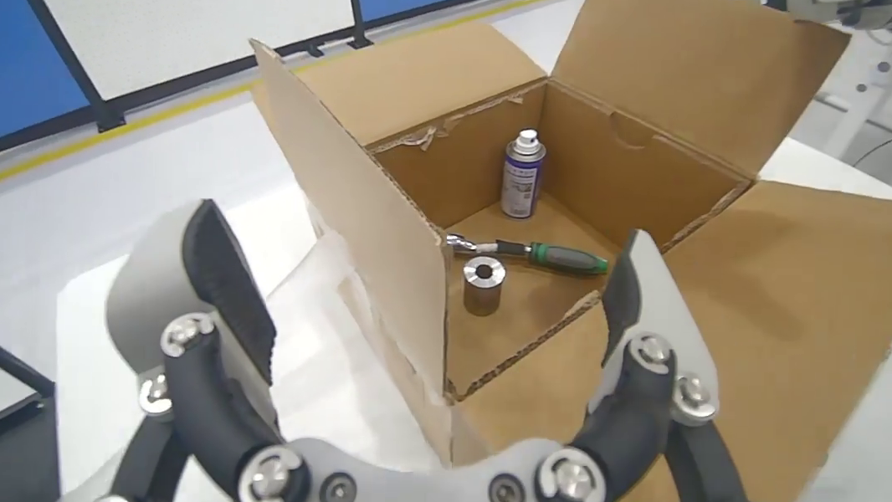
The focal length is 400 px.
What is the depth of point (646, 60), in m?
0.37
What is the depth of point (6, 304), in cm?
114.4
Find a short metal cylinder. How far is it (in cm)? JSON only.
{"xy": [485, 274], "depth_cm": 39.6}
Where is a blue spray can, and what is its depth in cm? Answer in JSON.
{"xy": [523, 166], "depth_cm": 44.2}
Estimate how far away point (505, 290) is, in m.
0.43
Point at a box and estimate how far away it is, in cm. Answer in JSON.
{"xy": [671, 90], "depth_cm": 35.6}
